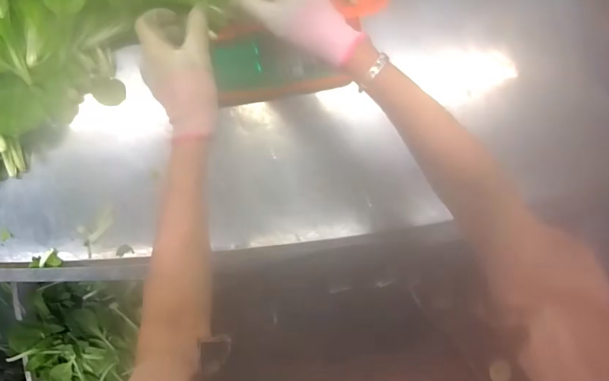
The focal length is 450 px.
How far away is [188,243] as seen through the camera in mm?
414

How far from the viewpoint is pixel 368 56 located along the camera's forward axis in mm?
407

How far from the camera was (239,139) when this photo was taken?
0.577 m

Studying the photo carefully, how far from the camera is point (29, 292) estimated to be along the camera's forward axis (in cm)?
100.9

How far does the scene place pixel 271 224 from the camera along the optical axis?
0.576 m

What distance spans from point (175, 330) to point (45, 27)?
43.8 centimetres

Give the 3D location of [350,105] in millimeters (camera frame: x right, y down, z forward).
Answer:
(70, -121, 646)

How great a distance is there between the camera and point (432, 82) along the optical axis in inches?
23.79

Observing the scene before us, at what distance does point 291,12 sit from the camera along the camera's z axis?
0.403m

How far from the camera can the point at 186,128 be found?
16.09 inches

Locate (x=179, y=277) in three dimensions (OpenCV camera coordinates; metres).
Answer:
(-0.115, 0.084, 0.404)

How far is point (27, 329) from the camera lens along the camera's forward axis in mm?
982

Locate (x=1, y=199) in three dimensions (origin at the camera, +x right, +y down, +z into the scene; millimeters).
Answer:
(-439, 19, 546)
